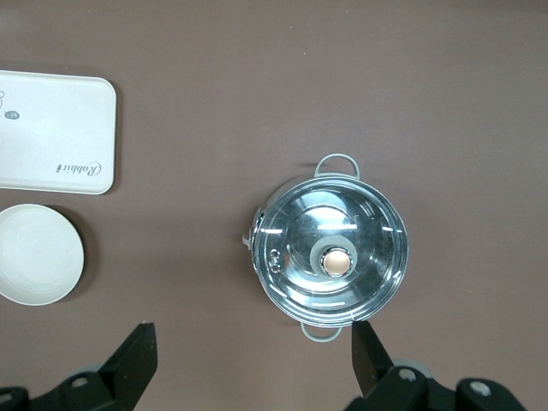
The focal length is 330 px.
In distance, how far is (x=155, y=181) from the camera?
2.098ft

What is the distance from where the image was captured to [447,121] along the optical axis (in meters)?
0.626

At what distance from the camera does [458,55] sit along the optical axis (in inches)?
24.21

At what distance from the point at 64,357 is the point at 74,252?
0.733 feet

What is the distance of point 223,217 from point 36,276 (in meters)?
0.393

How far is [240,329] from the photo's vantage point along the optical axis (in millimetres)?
664

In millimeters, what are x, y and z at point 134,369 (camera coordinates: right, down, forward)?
(-54, 62, 125)

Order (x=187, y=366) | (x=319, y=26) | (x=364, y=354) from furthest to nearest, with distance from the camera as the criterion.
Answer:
1. (x=187, y=366)
2. (x=319, y=26)
3. (x=364, y=354)

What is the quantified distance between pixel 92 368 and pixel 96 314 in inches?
4.49

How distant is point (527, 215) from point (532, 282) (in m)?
0.136

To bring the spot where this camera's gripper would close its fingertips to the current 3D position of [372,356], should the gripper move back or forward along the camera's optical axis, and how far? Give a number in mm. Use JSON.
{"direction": "back", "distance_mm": 47}

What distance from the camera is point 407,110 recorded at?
2.049ft

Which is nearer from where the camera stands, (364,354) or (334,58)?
(364,354)

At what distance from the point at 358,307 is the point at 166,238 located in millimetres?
380

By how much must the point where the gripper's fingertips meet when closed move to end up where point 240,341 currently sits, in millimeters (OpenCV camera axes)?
(-61, 211, 503)

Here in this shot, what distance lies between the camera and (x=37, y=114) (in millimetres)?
625

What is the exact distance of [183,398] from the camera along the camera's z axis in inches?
26.67

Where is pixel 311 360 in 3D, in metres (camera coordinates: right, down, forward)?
(0.071, 0.311, 0.669)

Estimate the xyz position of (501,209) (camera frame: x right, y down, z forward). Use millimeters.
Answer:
(439, 5, 639)

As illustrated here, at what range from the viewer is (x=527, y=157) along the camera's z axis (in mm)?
631

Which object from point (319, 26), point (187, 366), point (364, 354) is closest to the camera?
point (364, 354)

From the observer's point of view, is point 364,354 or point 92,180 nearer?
point 364,354

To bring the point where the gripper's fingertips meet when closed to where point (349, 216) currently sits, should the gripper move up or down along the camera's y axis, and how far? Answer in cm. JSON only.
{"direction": "up", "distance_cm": 4.3}

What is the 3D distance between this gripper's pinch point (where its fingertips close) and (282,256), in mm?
424

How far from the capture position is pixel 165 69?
0.621 metres

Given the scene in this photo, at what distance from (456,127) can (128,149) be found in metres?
0.630
